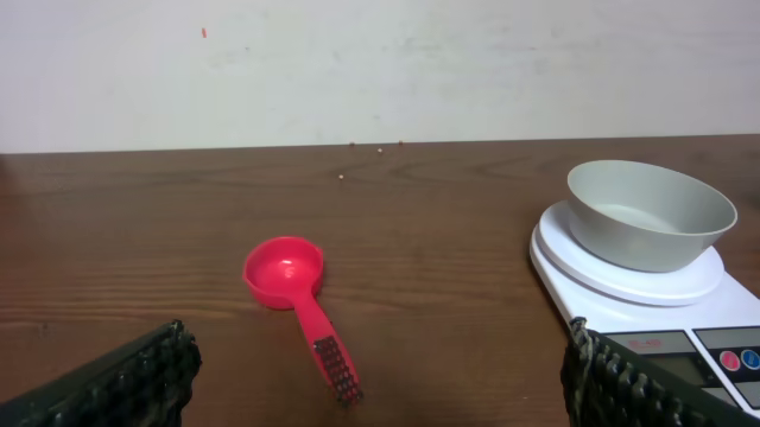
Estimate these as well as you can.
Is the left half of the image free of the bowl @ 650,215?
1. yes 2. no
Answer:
1. yes
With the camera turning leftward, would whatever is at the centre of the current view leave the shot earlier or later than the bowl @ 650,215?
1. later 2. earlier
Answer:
1. later
